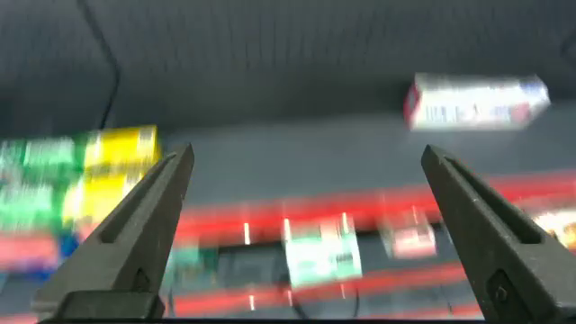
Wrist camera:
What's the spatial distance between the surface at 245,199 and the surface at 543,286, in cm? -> 32.9 centimeters
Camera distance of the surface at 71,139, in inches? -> 17.8 inches
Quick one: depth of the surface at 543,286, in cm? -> 6.6 centimeters
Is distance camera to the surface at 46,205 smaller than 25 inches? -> Yes
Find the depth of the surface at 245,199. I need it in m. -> 0.375 meters
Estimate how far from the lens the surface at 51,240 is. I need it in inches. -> 14.4 inches
